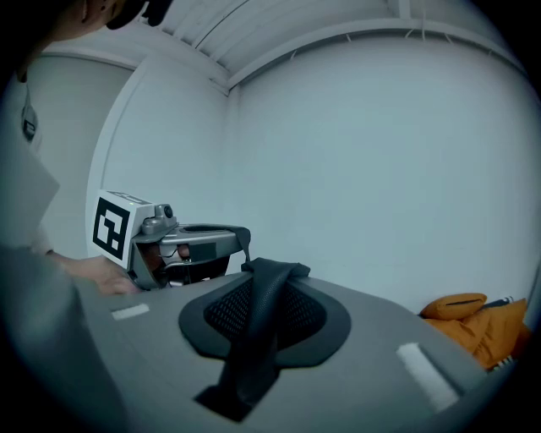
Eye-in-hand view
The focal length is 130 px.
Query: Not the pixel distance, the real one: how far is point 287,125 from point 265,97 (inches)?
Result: 20.2 in
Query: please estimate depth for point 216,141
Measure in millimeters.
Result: 1124 mm
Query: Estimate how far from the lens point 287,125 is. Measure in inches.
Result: 33.6 in
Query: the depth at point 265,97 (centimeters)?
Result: 98.9 cm
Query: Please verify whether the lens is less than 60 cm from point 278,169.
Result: no
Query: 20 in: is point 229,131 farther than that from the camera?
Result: yes
